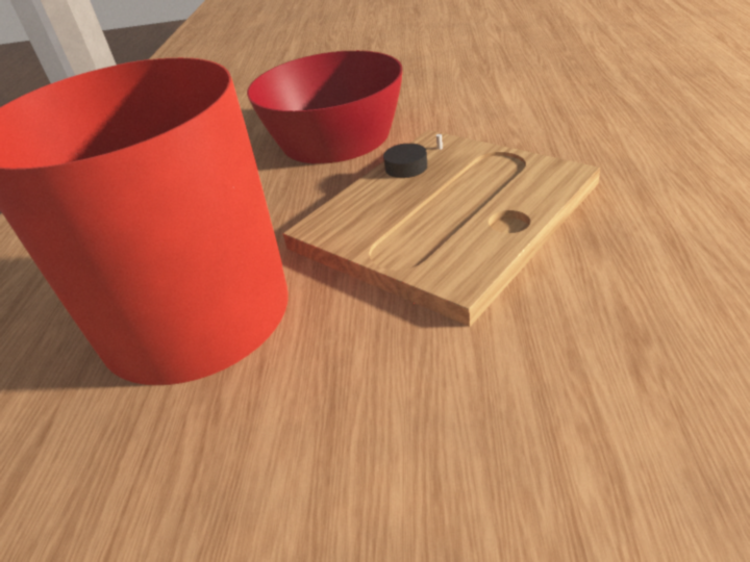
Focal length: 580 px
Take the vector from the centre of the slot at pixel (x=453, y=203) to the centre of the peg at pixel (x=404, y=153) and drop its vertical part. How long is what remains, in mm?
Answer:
74
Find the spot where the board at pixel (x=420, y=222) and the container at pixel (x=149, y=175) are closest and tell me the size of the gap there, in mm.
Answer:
20
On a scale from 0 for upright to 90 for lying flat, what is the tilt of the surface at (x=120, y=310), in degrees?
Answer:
1
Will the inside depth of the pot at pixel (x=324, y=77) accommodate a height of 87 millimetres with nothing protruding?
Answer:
No
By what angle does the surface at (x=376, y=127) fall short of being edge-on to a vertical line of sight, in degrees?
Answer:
20
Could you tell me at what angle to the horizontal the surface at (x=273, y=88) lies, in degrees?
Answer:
74
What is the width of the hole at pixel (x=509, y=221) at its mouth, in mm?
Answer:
29
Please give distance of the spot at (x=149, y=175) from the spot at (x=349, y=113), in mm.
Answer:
266
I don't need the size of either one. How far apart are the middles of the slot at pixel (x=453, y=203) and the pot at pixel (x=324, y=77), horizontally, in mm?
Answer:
202
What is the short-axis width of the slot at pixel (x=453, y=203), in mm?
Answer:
44
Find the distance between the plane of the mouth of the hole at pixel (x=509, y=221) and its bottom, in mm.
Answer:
7
